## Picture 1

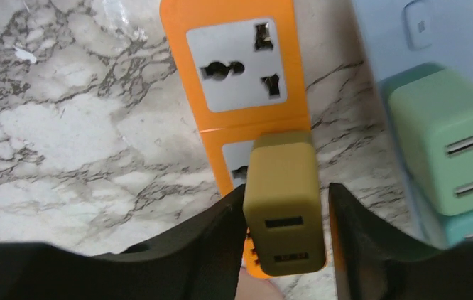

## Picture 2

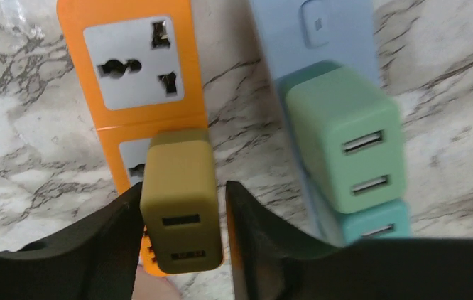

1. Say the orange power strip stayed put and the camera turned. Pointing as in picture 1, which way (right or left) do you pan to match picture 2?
Right
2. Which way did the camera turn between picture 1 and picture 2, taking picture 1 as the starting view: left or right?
Right
